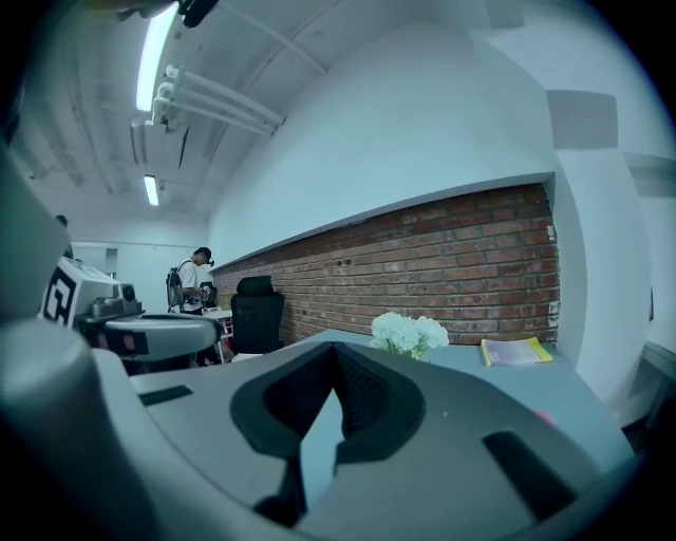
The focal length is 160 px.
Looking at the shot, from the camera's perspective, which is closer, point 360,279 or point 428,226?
point 428,226

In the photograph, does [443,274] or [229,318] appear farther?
[229,318]

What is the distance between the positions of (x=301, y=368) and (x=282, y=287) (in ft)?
4.830

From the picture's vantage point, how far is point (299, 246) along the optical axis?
1292mm

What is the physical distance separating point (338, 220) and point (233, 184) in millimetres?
2574

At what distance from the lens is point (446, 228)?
2.109 feet

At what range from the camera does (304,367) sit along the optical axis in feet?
0.238

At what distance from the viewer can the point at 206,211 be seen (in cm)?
348.5

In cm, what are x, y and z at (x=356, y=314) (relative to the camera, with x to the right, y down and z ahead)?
(11.9, 29.6, 94.0)

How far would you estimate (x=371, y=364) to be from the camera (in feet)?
0.239

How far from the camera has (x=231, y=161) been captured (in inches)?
84.98

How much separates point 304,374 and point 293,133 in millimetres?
1767

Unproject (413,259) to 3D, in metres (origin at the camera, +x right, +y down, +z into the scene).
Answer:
(0.378, -0.031, 0.742)

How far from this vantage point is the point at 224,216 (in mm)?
2557

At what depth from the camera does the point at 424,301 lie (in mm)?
702

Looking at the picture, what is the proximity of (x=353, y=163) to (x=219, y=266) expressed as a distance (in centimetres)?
304.3

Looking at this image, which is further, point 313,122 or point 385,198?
point 313,122

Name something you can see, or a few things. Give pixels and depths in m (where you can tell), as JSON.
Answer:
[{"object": "white flowers", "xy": [409, 332], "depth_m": 0.236}, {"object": "person", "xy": [194, 280]}]
